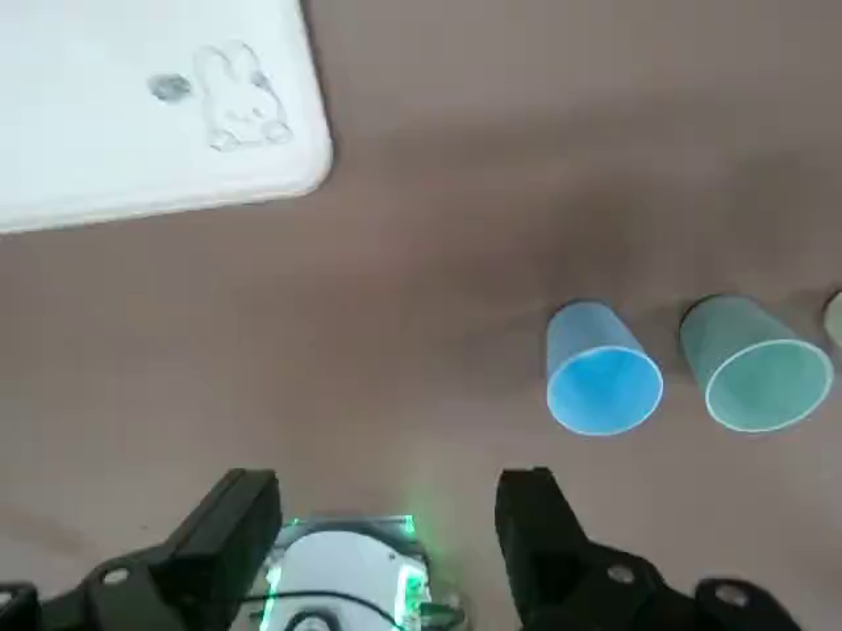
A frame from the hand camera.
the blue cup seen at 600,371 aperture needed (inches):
2.9
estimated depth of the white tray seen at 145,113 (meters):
0.350
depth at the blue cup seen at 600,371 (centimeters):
40.4
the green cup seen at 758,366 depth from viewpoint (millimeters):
376
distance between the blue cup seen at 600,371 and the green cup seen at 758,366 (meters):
0.112
